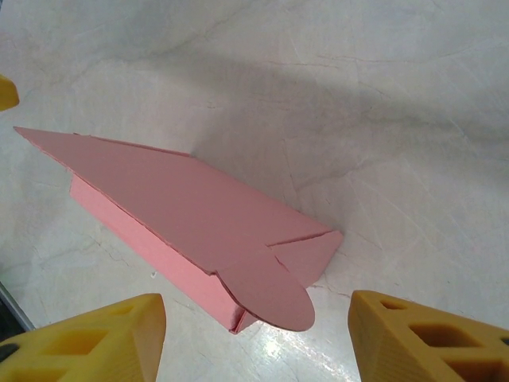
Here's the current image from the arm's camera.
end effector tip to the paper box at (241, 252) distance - 3 centimetres.
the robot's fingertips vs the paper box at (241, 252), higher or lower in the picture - Lower.
